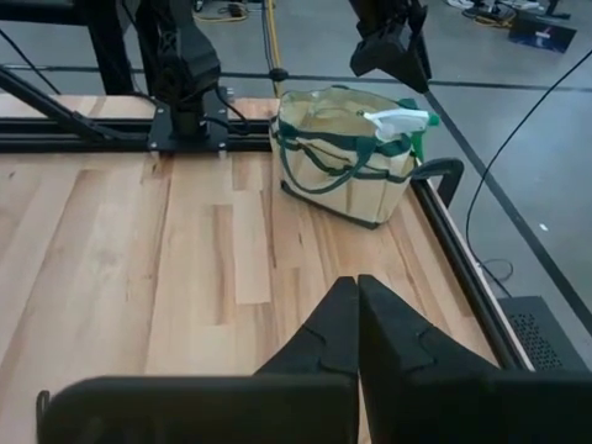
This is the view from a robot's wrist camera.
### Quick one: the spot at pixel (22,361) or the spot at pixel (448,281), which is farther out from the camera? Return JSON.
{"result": "spot at pixel (448,281)"}

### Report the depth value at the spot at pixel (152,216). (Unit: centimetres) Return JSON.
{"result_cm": 56.9}

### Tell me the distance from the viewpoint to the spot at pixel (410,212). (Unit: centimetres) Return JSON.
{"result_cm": 61.9}

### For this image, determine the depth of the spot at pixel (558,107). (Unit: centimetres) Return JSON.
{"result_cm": 283.6}

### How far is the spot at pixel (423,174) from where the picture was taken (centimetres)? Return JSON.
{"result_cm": 64.5}

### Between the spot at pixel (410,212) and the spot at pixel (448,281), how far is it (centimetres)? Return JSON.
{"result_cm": 13.5}

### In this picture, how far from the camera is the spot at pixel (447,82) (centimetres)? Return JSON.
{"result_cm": 299.0}

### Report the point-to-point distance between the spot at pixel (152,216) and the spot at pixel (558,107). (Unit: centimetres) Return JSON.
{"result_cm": 322.9}

